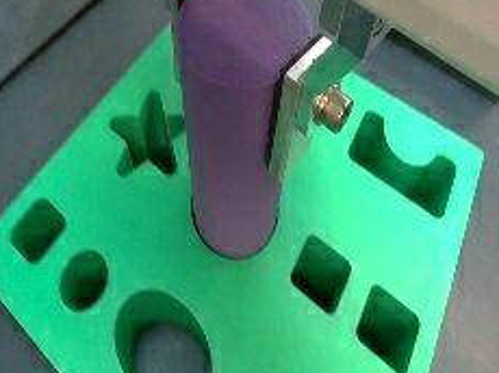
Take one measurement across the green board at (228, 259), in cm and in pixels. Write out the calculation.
Real span ≈ 24.5 cm
Edge pixels: (11, 205), (442, 313)
Span in pixels = √((442 - 11)² + (313 - 205)²) = 444 px
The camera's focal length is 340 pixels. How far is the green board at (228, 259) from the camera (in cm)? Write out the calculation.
Distance = focal length × real span / span in pixels = 340 × 24.5 / 444 = 18.8 cm
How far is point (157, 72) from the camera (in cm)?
24.6
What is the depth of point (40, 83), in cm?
30.8
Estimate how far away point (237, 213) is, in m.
0.155
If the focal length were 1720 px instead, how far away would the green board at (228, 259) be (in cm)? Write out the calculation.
Distance = focal length × real span / span in pixels = 1720 × 24.5 / 444 = 94.9 cm
